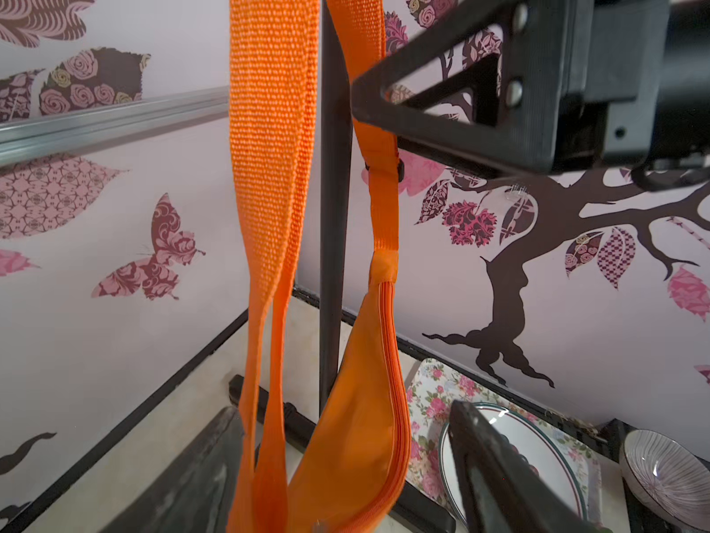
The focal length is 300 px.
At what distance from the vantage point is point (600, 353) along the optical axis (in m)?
0.533

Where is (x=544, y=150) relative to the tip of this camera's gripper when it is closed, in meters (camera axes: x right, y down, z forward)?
(0.068, -0.084, 0.006)

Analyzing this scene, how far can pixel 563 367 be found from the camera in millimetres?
575

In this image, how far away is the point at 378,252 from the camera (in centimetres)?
18.6

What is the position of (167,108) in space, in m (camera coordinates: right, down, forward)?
(-0.254, -0.200, 0.383)

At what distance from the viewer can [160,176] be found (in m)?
0.441

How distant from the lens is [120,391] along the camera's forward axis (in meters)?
0.493

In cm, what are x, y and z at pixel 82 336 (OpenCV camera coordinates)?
(-39.6, 9.5, 41.6)

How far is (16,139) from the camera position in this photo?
26.9 centimetres

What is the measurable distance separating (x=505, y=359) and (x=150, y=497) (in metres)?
0.676

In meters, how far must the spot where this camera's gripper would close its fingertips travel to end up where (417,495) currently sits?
0.410

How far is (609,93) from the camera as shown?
0.311ft

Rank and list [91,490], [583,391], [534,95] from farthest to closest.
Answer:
[583,391] → [91,490] → [534,95]

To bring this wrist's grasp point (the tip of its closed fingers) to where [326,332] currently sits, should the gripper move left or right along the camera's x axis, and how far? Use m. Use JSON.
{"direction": "left", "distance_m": 0.026}

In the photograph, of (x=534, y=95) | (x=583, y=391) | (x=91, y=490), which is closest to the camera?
(x=534, y=95)

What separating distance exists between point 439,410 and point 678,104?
1.768 ft

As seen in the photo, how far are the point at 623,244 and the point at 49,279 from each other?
776 mm

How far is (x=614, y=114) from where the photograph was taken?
96mm

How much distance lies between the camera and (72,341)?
40.6 centimetres

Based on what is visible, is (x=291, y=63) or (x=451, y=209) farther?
(x=451, y=209)

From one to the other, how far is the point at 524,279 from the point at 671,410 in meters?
0.305

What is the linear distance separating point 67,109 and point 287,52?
1.242 ft

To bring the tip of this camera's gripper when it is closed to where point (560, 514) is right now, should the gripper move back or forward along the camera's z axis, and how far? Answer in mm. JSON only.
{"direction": "back", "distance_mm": 36}

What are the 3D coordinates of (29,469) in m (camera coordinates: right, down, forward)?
(-0.457, 0.266, 0.405)

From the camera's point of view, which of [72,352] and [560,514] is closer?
[560,514]

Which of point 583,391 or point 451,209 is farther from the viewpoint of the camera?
point 583,391

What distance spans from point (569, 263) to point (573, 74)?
0.478 metres
